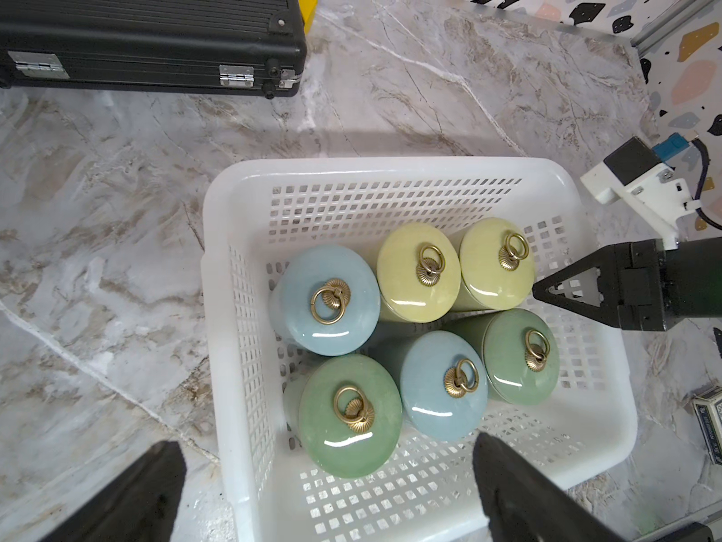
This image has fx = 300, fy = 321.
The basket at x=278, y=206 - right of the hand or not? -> no
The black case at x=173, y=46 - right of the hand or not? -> no
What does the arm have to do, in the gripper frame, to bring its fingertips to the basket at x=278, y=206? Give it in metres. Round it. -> left: 0.04 metres / up: 0.03 metres / forward: 0.18 metres
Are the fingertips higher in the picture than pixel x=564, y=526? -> yes
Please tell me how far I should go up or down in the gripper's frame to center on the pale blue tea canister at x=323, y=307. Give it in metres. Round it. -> down: 0.02 metres
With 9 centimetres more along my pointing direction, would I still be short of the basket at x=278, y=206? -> yes
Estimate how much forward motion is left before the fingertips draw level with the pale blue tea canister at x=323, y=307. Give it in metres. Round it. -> 0.12 metres
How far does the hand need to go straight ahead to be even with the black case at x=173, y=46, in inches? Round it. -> 10 inches
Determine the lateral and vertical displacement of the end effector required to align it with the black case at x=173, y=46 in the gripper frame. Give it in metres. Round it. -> left: 0.14 metres / up: 0.14 metres
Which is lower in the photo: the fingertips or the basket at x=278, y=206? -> the fingertips
